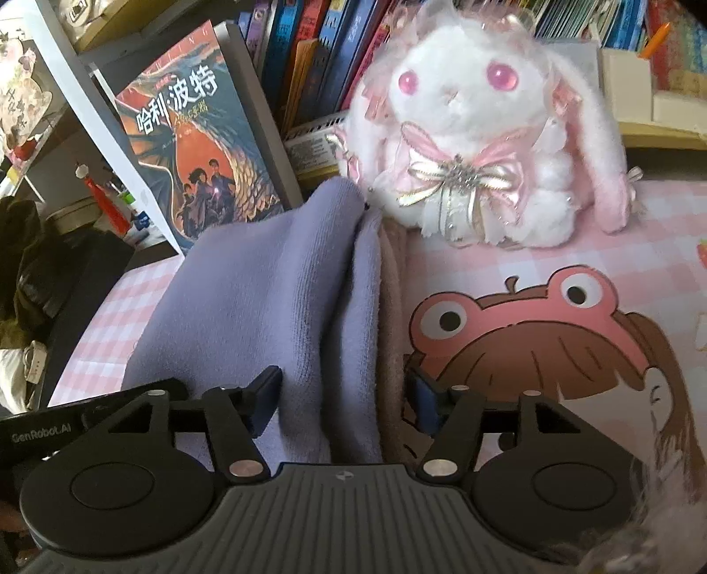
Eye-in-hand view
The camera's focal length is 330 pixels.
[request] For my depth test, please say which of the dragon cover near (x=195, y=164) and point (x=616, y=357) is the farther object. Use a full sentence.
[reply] Between the dragon cover near (x=195, y=164) and point (x=616, y=357), the greater distance from the camera belongs to the dragon cover near (x=195, y=164).
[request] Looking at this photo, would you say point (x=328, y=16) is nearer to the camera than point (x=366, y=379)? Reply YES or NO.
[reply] NO
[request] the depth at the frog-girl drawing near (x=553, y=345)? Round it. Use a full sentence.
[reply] The camera sees the frog-girl drawing near (x=553, y=345) at a depth of 0.16m.
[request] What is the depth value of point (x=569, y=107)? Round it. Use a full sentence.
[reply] The camera is separated from point (x=569, y=107) by 0.14m.
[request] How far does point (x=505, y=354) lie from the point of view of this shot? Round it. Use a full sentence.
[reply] Point (x=505, y=354) is at a depth of 0.17m.
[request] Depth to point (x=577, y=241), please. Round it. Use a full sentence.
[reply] From the viewpoint of this photo, point (x=577, y=241) is 0.19m away.
